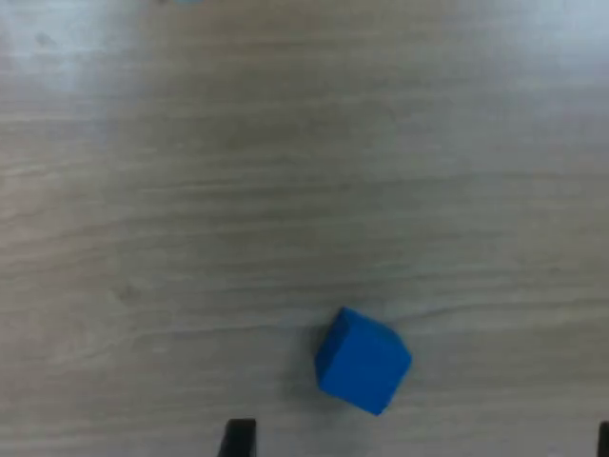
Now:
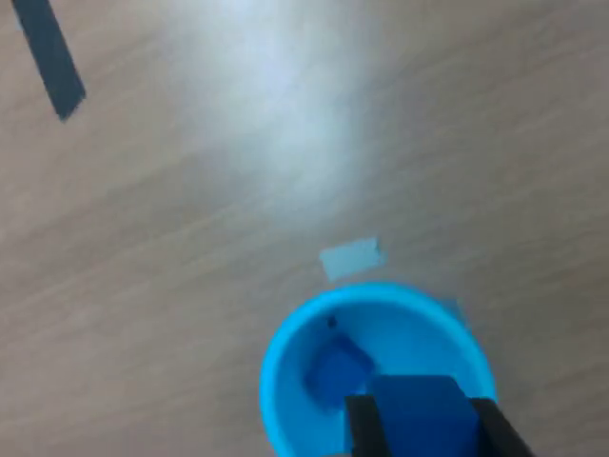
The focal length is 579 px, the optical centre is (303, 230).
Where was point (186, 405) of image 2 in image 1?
out of view
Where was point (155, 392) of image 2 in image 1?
out of view
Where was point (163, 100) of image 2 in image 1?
out of view
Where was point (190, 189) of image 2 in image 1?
out of view
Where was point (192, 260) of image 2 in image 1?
out of view
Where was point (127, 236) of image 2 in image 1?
out of view
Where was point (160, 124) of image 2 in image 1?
out of view
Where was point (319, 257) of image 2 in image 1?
out of view
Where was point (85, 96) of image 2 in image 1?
out of view
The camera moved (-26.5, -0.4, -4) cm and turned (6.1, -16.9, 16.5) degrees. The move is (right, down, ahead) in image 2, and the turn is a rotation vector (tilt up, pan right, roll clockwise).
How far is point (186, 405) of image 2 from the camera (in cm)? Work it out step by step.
In image 1: out of view, so can't triangulate
Depth by eye ≈ 34.6 cm
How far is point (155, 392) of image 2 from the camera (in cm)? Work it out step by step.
In image 1: out of view, so can't triangulate
Depth by eye ≈ 35.0 cm
